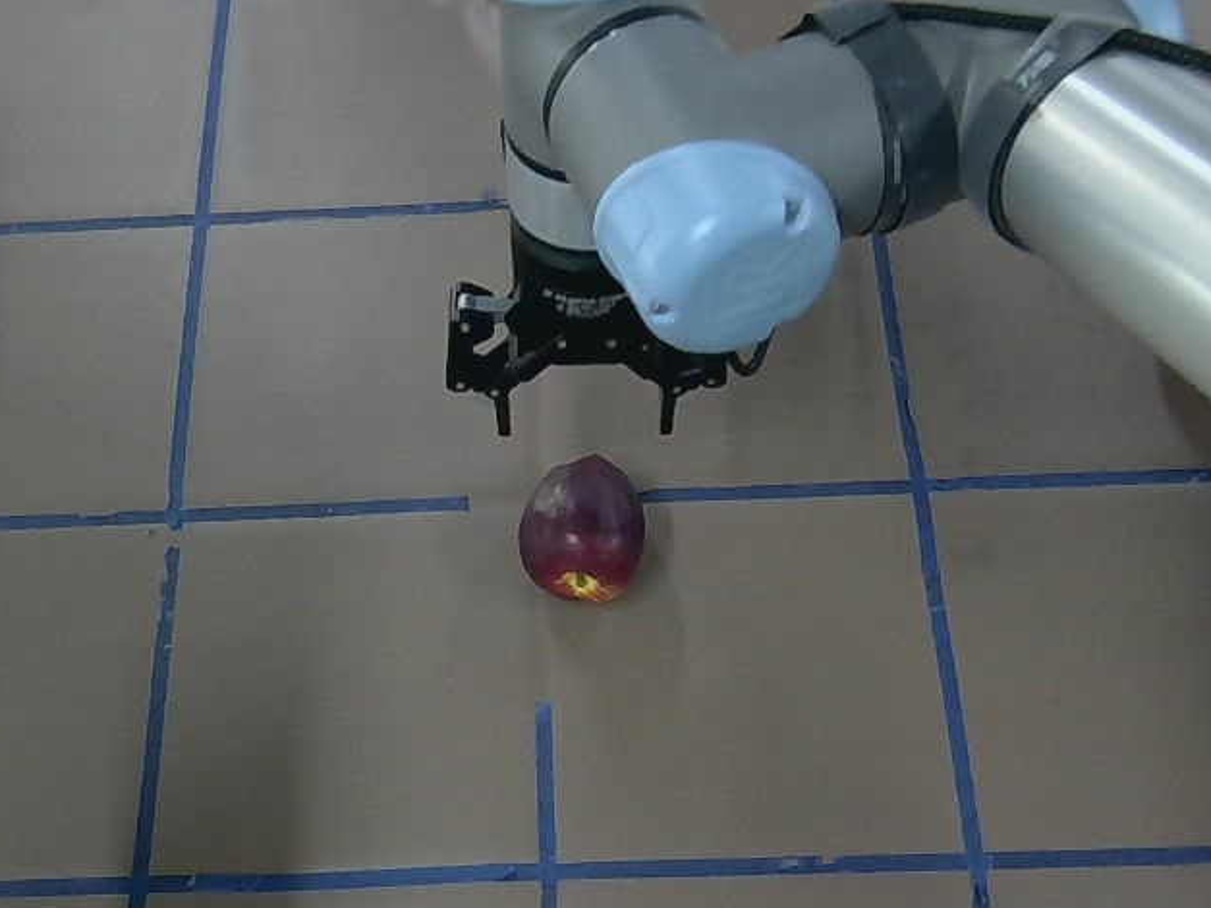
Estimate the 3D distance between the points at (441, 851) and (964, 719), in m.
0.322
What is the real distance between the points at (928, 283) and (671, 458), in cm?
22.7
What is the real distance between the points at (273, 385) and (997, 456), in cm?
48.8
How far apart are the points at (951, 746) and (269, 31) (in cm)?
73.8
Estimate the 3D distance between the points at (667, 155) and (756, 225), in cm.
4.2
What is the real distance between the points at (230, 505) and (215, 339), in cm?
12.9
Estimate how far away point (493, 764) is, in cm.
81.4
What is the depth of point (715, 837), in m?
0.791
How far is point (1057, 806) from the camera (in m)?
0.784
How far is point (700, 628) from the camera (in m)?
0.840
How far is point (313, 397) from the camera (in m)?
0.929
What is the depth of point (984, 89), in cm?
47.0
